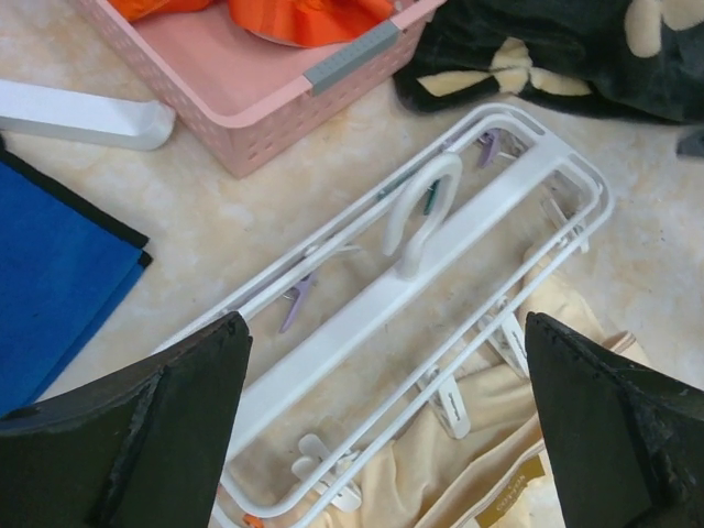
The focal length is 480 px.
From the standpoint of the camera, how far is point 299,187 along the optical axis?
1.224 ft

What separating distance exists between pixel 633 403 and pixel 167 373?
0.089m

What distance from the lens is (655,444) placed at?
0.072 m

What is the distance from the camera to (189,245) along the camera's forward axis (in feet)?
1.141

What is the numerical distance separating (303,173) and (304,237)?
0.053 m

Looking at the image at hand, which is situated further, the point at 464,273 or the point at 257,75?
the point at 257,75

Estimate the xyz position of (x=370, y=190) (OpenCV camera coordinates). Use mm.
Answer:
(15, -57, 373)

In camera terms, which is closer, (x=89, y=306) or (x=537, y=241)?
(x=89, y=306)

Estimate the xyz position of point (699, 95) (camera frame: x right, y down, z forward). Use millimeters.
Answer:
(323, -157, 416)

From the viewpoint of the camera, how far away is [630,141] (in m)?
0.433

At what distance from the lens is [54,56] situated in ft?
1.257

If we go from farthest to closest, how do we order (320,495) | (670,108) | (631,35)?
(670,108) → (631,35) → (320,495)

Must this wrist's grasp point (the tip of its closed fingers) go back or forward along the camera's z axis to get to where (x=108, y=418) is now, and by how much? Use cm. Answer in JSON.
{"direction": "back", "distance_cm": 7.0}

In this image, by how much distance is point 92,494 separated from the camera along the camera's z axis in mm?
75

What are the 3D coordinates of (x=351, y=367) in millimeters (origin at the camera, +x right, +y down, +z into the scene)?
(0, 73, 334)

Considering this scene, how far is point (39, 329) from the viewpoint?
11.83 inches

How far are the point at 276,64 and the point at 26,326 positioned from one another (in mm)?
263

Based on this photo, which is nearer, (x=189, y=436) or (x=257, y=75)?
(x=189, y=436)

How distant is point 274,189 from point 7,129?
0.192 meters

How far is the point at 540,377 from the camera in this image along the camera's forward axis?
5.08 inches

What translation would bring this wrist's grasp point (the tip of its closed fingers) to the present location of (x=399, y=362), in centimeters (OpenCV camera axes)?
(2.4, 5.1, 19.1)

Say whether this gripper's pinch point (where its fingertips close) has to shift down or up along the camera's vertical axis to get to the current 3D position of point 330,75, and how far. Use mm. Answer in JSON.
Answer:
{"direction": "up", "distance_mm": 140}

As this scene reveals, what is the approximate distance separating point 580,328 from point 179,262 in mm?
307

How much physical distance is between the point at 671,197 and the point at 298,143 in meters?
0.343

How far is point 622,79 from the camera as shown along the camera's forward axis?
0.394 m

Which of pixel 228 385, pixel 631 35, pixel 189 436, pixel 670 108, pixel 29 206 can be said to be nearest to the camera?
pixel 189 436

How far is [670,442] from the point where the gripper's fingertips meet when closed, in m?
0.089
